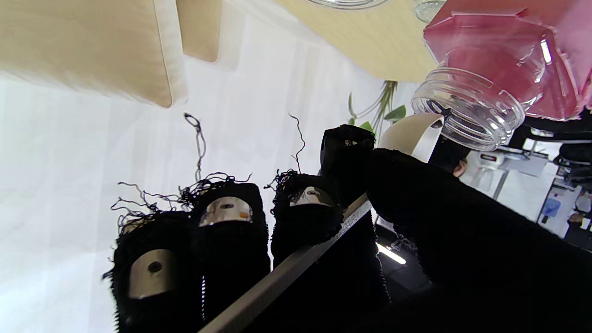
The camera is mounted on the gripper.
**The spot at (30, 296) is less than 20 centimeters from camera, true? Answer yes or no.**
No.

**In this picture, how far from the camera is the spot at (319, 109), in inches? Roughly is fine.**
29 inches.

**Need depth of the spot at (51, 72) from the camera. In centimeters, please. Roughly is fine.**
32 centimeters.

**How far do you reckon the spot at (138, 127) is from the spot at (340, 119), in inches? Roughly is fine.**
23 inches.

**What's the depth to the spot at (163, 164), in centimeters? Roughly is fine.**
44 centimeters.

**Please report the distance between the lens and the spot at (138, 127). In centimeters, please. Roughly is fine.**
40 centimeters.

